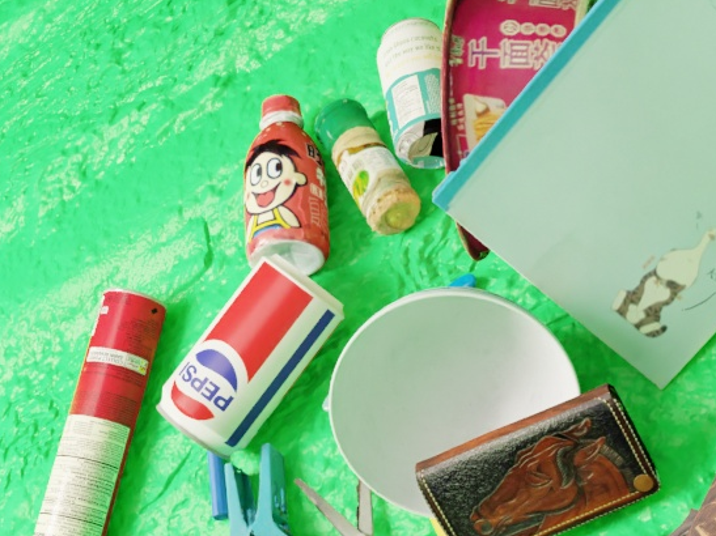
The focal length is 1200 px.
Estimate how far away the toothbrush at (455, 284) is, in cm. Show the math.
Opposite edges: (325, 399), (474, 276)
Real span across the line of sight ~ 12.8 cm
Span in the image = sqrt((474 - 325)**2 + (399 - 276)**2) = 193 px
Depth = focal length * real span / span in the image = 1200 * 12.8 / 193 = 79.6 cm
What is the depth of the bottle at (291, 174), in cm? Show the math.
Opposite edges: (289, 96), (297, 271)
Real span across the line of sight ~ 12.8 cm
Span in the image = sqrt((297 - 289)**2 + (271 - 96)**2) = 175 px
Depth = focal length * real span / span in the image = 1200 * 12.8 / 175 = 87.8 cm
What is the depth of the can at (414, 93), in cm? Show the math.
Opposite edges: (411, 17), (413, 167)
Real span across the line of sight ~ 10.5 cm
Span in the image = sqrt((413 - 411)**2 + (167 - 17)**2) = 150 px
Depth = focal length * real span / span in the image = 1200 * 10.5 / 150 = 84.0 cm
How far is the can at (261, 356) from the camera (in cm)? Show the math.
Opposite edges: (309, 279), (189, 437)
Real span across the line of sight ~ 13.7 cm
Span in the image = sqrt((309 - 189)**2 + (437 - 279)**2) = 198 px
Depth = focal length * real span / span in the image = 1200 * 13.7 / 198 = 83.0 cm
